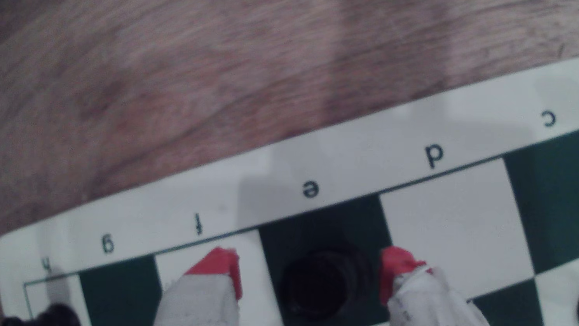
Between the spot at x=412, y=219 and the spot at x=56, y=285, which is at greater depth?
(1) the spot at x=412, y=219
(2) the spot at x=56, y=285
(2)

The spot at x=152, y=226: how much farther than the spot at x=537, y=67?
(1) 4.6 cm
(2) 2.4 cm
(2)

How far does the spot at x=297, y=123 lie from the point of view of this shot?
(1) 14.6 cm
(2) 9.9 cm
(1)

